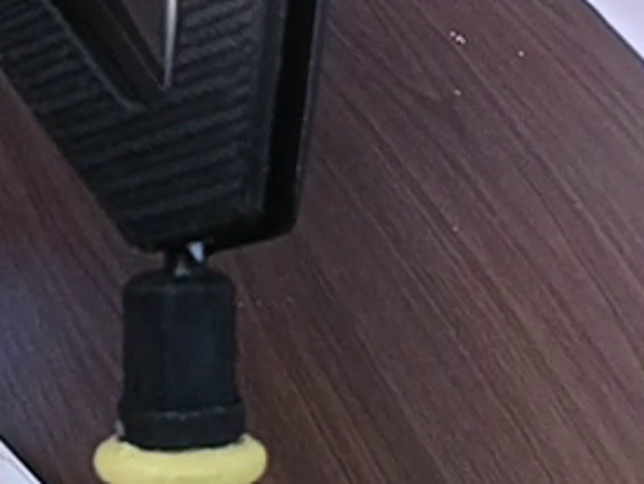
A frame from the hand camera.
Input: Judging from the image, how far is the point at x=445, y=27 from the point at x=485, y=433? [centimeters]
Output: I get 27.8 centimetres.
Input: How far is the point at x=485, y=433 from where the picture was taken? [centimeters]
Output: About 33.0 centimetres.
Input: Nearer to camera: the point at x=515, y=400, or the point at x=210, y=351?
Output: The point at x=210, y=351 is closest.
